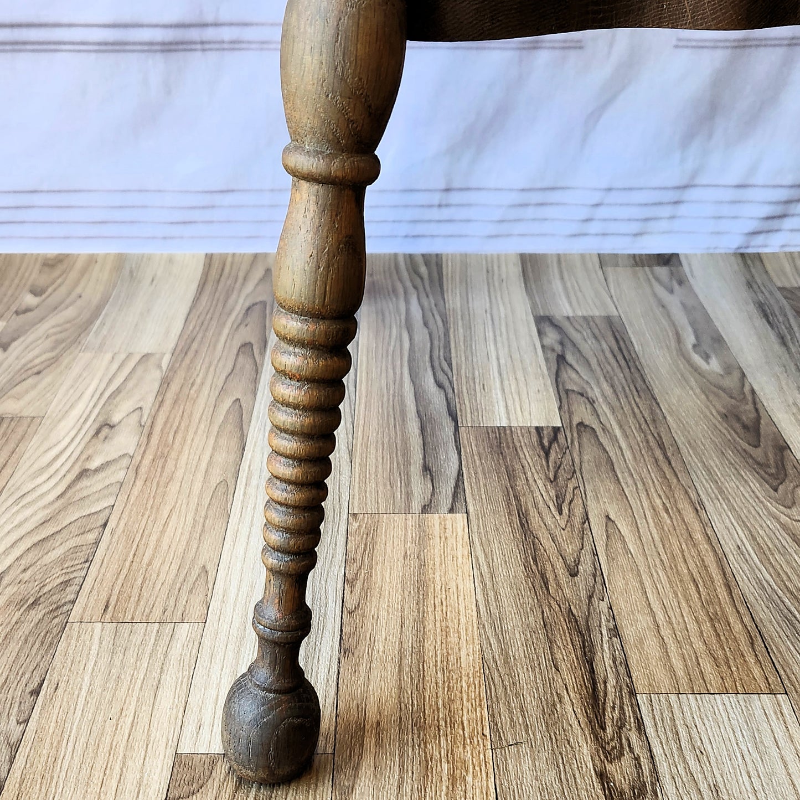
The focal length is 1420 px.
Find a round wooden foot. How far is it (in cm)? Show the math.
Position in the image: (269, 731)
Endpoints: (246, 672), (287, 780)
Size in pixels = √((287 − 246)² + (780 − 672)²) = 116 px
True size ≈ 5.5 cm
Depth = focal length × true size ÷ size in pixels = 1420 × 5.5 ÷ 116 = 67.3 cm
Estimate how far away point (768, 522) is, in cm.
86.8
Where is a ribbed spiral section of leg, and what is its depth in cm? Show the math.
Position in the image: (302, 440)
Endpoints: (280, 630), (314, 318)
Size in pixels = √((314 − 280)² + (630 − 318)²) = 314 px
True size ≈ 14.0 cm
Depth = focal length × true size ÷ size in pixels = 1420 × 14.0 ÷ 314 = 63.3 cm
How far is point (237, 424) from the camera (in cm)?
96.0
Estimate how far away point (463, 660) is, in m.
0.76
